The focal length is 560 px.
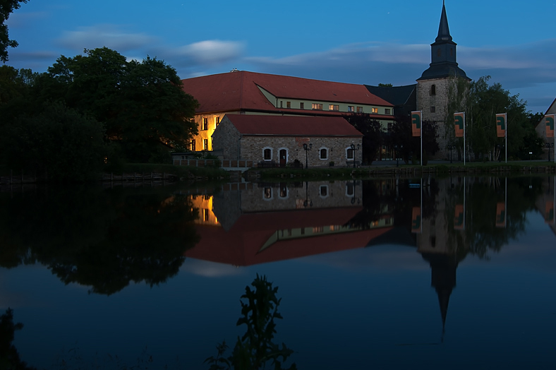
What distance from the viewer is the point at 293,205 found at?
20221 millimetres

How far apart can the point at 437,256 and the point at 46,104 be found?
30.1 m

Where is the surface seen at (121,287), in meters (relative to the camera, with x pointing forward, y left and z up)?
(8.01, 2.26, -1.47)

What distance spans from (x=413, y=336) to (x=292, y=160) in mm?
41702

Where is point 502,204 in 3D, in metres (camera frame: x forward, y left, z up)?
(19.01, -7.56, -0.65)

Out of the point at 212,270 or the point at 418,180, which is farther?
the point at 418,180

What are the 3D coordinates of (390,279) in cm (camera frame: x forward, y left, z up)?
(843, -168, -141)

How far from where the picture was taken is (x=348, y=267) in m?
9.32

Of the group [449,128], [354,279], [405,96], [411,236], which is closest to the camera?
[354,279]

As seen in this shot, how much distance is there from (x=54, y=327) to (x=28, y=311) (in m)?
0.86

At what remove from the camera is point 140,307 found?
700 centimetres

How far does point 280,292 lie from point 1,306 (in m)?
3.65

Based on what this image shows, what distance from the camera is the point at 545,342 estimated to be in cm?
573

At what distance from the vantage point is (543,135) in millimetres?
66971

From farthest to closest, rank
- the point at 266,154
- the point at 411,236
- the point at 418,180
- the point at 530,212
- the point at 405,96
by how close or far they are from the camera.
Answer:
1. the point at 405,96
2. the point at 266,154
3. the point at 418,180
4. the point at 530,212
5. the point at 411,236

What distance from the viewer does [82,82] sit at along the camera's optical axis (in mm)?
42005

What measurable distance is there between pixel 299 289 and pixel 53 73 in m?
42.5

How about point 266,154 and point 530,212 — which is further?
point 266,154

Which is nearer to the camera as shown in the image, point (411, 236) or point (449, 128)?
point (411, 236)

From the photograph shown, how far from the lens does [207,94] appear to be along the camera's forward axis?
59.5 metres

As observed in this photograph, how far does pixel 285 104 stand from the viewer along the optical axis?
197 ft

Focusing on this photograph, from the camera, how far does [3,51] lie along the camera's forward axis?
22.1 m

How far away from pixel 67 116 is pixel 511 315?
30225 mm
